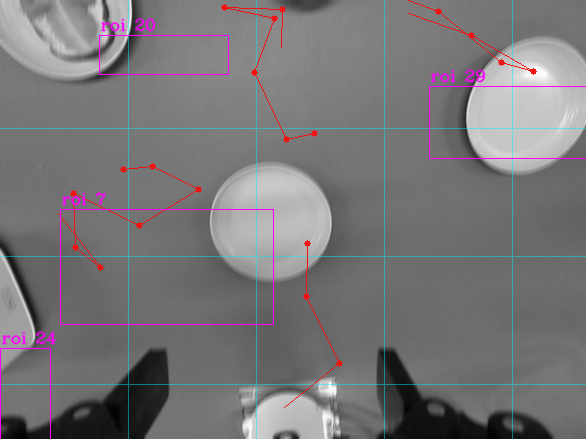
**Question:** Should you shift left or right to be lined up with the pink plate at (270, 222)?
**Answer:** left

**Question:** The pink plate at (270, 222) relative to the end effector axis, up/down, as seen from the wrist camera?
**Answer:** 2.5 cm up

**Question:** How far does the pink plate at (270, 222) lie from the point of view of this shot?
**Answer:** 60.1 cm

